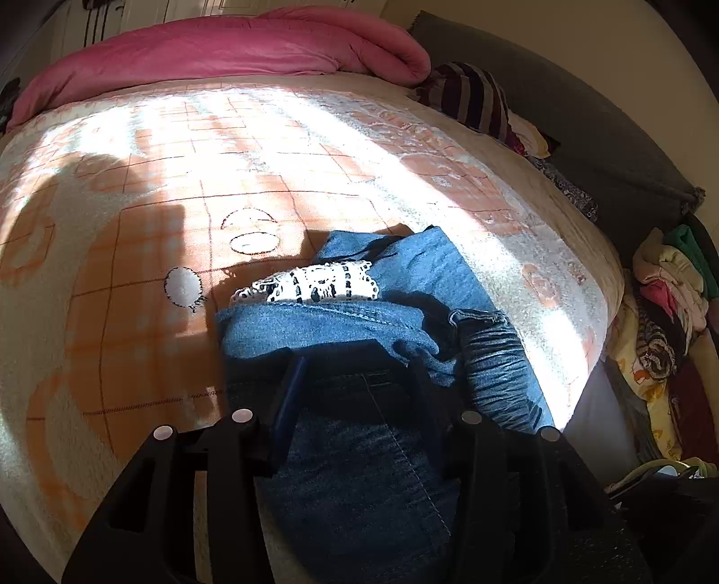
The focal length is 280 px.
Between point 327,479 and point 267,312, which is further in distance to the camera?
point 267,312

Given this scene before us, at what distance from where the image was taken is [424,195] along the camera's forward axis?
306 mm

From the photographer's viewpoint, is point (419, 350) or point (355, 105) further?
point (355, 105)

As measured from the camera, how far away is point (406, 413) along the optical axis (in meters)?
0.102

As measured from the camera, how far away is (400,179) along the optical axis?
1.016 ft

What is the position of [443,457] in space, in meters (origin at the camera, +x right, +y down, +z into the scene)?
(0.023, 0.043, 0.064)

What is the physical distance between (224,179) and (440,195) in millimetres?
249

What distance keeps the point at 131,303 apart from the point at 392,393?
0.507 feet

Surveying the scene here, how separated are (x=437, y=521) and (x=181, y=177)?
0.970 ft

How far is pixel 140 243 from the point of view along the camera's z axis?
0.149 metres

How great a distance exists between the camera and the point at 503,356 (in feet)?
0.391

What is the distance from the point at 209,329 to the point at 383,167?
27.8cm

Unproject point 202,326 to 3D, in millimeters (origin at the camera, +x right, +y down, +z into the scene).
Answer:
(-86, 16, 137)

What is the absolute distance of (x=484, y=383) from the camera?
115mm

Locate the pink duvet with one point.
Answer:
(225, 50)

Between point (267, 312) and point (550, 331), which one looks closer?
point (267, 312)

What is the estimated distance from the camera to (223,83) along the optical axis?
1.306 ft

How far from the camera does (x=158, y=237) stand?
0.158 metres
